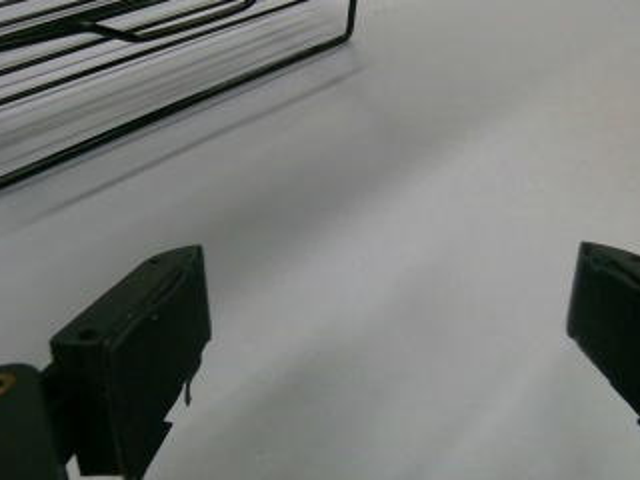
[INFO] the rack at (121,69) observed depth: 23 centimeters.
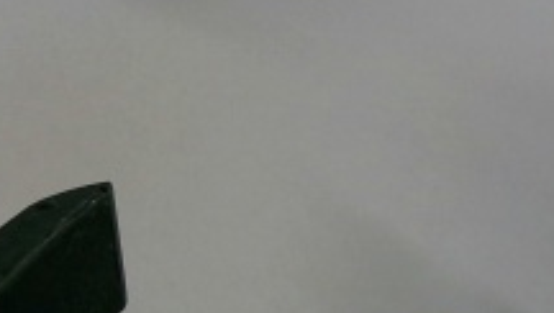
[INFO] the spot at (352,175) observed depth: 18 centimeters.
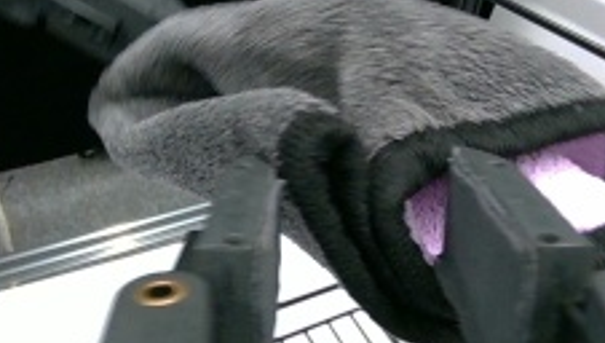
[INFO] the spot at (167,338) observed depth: 6 centimeters.
